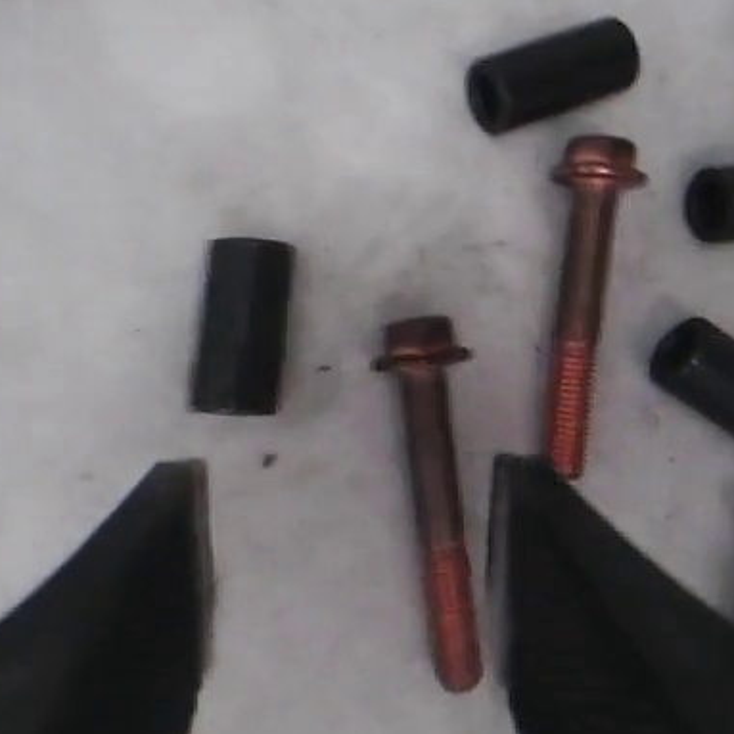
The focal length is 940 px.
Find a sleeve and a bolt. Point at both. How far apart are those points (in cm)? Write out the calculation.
Sleeve: pixel (240, 326), depth: about 18.7 cm
Bolt: pixel (426, 495), depth: about 19.4 cm
Offset in the image plane: about 5.1 cm
Depth offset = 19.4 - 18.7 = 0.7 cm
Distance = sqrt(offset in the image plane^2 + depth offset^2) = sqrt(5.1^2 + 0.7^2) = 5.1 cm
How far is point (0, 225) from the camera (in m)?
0.191
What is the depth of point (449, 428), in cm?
19.8
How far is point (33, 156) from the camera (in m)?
0.194
